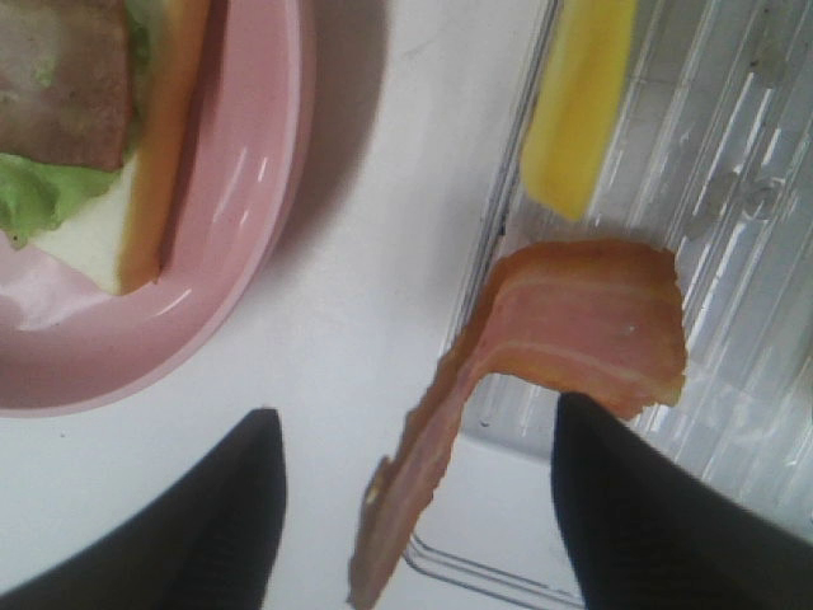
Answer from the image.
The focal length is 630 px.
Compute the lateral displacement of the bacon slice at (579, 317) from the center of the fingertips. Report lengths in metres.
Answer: 0.048 right
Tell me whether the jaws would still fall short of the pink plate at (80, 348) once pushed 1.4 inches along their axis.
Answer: Yes
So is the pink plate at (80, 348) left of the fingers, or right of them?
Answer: left
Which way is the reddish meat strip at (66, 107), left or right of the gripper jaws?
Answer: left
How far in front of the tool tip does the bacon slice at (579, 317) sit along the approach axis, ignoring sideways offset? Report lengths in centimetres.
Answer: 5.7
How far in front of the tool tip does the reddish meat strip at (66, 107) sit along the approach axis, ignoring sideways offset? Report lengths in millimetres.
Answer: 57
